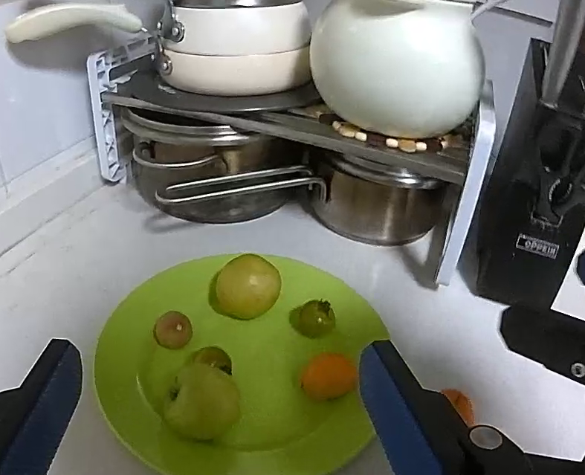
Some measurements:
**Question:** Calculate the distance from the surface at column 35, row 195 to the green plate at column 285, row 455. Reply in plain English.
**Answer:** My estimate is 36.5cm.

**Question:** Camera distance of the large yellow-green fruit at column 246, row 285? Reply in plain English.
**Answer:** 34.7cm from the camera.

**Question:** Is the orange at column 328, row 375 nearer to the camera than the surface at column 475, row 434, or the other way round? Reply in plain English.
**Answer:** It's the surface at column 475, row 434.

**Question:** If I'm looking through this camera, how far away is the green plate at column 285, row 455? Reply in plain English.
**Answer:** I'd say 26.6cm.

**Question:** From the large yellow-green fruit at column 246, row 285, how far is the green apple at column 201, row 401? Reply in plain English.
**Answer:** The distance is about 11.0cm.

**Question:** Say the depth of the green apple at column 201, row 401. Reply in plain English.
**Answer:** Somewhere near 25.6cm.

